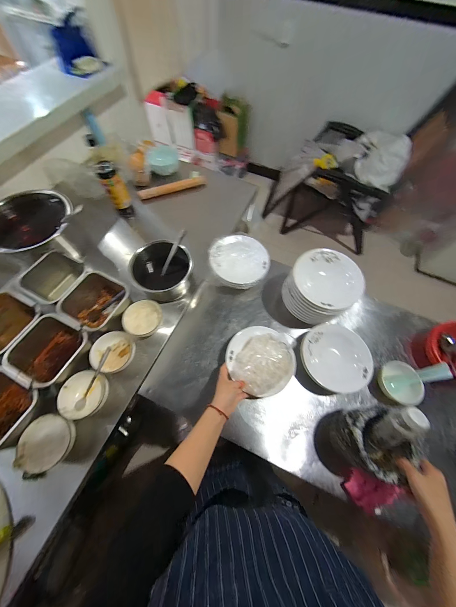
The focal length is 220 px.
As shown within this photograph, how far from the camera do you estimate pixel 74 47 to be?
88.2 centimetres

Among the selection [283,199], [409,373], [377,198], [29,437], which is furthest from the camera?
[283,199]

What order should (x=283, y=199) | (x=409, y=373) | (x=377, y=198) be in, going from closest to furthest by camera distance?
(x=409, y=373) → (x=377, y=198) → (x=283, y=199)

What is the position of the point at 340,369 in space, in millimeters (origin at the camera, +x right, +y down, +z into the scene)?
(325, 190, 630)

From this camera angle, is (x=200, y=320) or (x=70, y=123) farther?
(x=70, y=123)

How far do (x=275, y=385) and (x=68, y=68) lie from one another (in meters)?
1.425

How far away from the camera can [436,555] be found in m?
0.398

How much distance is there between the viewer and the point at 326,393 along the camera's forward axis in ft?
2.006

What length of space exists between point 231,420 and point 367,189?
1680 mm

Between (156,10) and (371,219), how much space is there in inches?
75.81

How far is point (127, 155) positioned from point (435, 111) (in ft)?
6.959

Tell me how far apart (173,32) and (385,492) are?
2.014m

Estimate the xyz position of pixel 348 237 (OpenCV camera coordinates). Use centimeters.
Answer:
(98.9, -53.9, 179.8)

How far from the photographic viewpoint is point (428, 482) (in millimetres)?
420

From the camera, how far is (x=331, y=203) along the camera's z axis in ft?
5.393

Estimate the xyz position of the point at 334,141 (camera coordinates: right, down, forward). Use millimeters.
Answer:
(885, -1344, 1816)

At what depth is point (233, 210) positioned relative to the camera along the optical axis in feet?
3.532

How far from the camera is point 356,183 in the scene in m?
1.506

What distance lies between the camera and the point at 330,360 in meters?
0.642

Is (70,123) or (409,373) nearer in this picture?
(409,373)

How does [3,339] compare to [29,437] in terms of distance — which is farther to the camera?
[3,339]

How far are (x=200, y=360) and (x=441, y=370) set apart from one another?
2.135 ft

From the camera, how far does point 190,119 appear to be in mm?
1872
